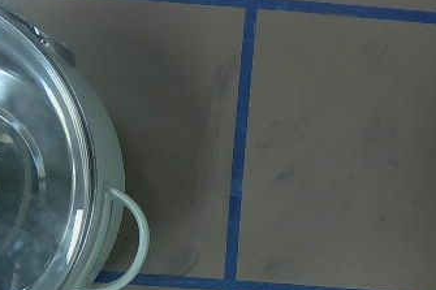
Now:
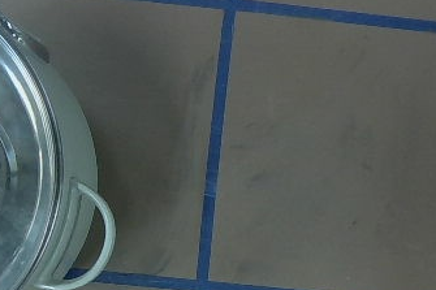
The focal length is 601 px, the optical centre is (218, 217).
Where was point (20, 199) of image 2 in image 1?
[50, 205]
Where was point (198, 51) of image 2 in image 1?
[220, 50]
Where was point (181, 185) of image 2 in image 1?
[207, 185]
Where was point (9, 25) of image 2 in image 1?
[37, 31]
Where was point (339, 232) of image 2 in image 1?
[365, 228]
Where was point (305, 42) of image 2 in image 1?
[327, 38]
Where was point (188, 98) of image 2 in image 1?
[211, 98]
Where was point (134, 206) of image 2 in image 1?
[161, 207]
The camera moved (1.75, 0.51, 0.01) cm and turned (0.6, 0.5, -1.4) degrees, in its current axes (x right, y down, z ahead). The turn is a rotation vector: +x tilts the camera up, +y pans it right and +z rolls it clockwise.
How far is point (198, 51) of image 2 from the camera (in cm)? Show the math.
Match in image 1: (220, 50)
Lens distortion: small
Without the rotation = (220, 50) rotated by (-0.6, -0.5, 1.4) degrees = (219, 57)
Disparity in x = 219 − 198 = 21 px
Pixels from centre = 219 − 218 = 1 px
Depth = (focal length × move right − pixels from centre × move ahead) / disparity = (601 × 1.75 − 1 × 0.01) / 21 = (1051.75 − 0.01) / 21 = 1051.74 / 21 = 50.1 cm
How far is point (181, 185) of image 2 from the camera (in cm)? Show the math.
Match in image 1: (207, 185)
Lens distortion: small
Without the rotation = (207, 185) rotated by (-0.6, -0.5, 1.4) degrees = (202, 191)
Disparity in x = 202 − 181 = 21 px
Pixels from centre = 202 − 218 = -16 px
Depth = (focal length × move right − pixels from centre × move ahead) / disparity = (601 × 1.75 − (-16) × 0.01) / 21 = (1051.75 − (-0.16)) / 21 = 1051.91 / 21 = 50.1 cm
